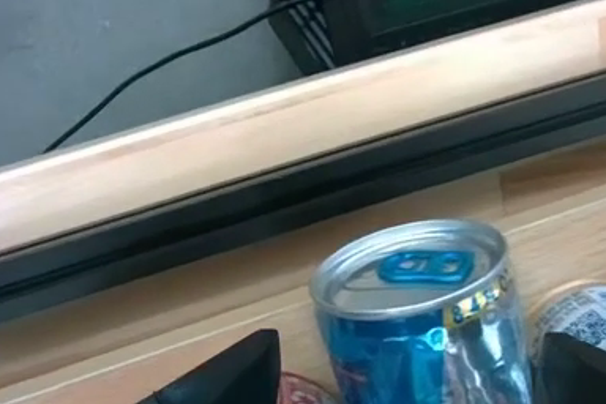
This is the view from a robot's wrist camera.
forward reach from the fingertips to the blue can @ (433, 387) (cm): 0.6
sideways offset of the blue can @ (433, 387) from fingertips (cm): right 0.6
Wrist camera up/down from the gripper's centerline toward the blue can @ (433, 387): down
